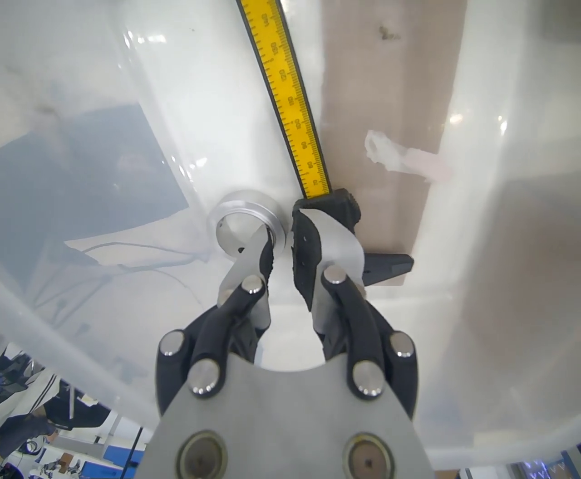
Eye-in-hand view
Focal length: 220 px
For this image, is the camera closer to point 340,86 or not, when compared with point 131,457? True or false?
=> True
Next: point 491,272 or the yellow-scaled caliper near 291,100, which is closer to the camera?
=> The yellow-scaled caliper near 291,100
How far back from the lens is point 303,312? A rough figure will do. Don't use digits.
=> Nineteen centimetres
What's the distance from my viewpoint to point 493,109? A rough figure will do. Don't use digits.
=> Nine centimetres
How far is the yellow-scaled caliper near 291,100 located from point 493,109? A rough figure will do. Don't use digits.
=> Nine centimetres
